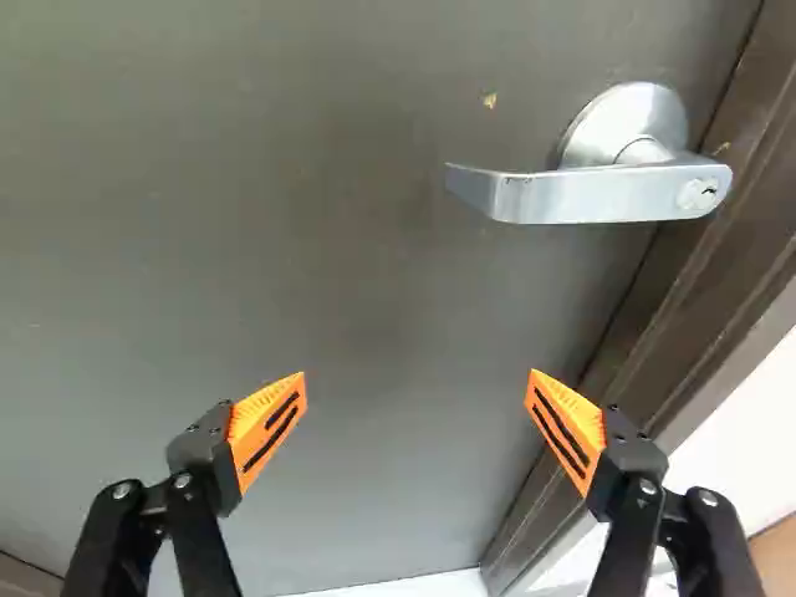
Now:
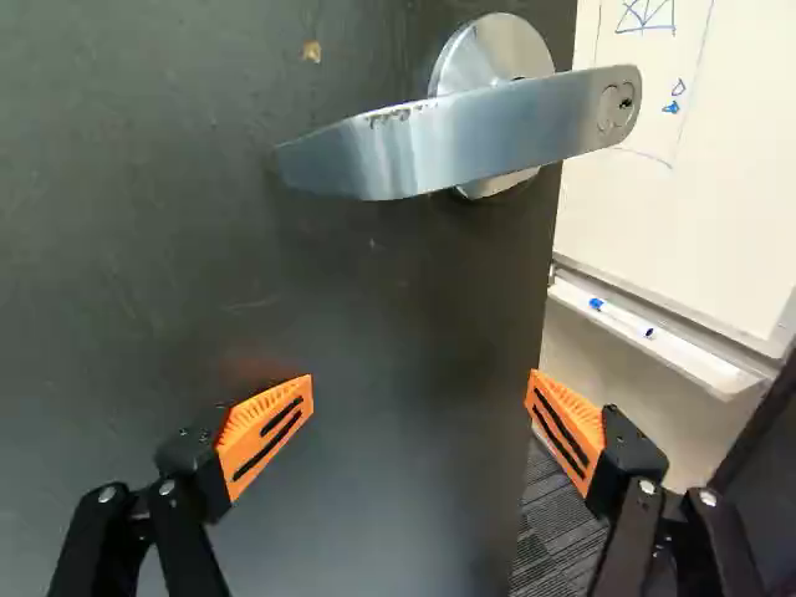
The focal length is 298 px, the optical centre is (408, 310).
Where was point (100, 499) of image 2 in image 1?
on the gripper
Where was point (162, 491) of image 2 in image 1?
on the gripper
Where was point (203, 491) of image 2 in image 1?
on the gripper
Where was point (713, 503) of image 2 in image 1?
on the gripper
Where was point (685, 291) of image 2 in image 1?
hidden
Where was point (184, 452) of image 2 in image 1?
on the gripper
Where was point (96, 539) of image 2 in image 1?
on the gripper
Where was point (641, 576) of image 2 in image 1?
on the gripper
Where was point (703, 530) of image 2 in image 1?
on the gripper
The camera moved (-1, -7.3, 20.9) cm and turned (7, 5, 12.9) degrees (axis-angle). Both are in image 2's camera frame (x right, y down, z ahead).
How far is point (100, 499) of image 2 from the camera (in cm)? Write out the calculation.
In image 1: it moves with the camera, so can't triangulate
Estimated depth ≈ 9.5 cm
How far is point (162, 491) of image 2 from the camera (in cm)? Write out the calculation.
In image 1: it moves with the camera, so can't triangulate
Estimated depth ≈ 9.1 cm
